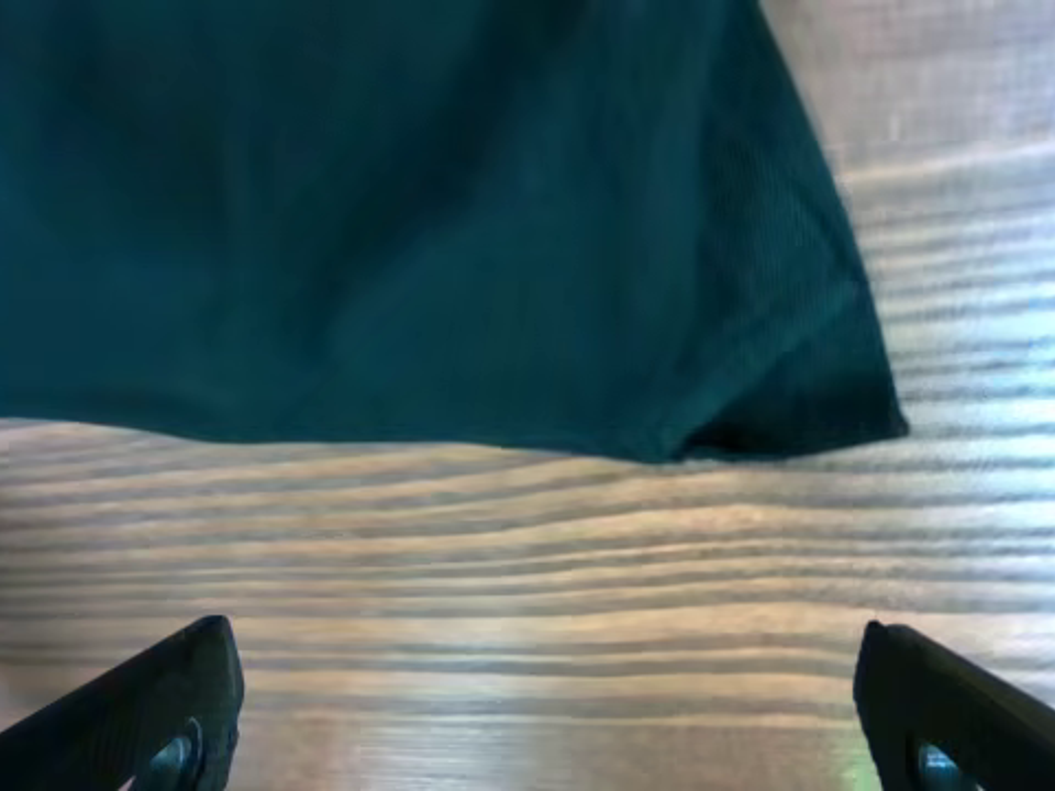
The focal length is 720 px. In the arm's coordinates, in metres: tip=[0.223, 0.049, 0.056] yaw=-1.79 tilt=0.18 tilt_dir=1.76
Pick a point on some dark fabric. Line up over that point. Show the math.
Dark fabric: at (267, 220)
Where the gripper would land: (618, 407)
Gap right in the picture ≈ -0.076 m
Gap up in the picture ≈ 0.035 m
Picture right, in the arm's axes = (cos(yaw), sin(yaw)) = (cos(-1.79), sin(-1.79)) = (-0.217, -0.976)
Picture up, in the arm's axes = (-sin(yaw), cos(yaw)) = (0.976, -0.217)
Move = gap right · picture right + gap up · picture up = -0.076 · (-0.217, -0.976) + 0.035 · (0.976, -0.217) = (0.051, 0.067) m
Goal = tip + move = (0.223, 0.049) + (0.051, 0.067) = (0.274, 0.116) m
Length of the move = √(0.051² + 0.067²) = 0.084 m
Lined up before the move (within 0.02 m)? 0.084 ≥ 0.02, so no
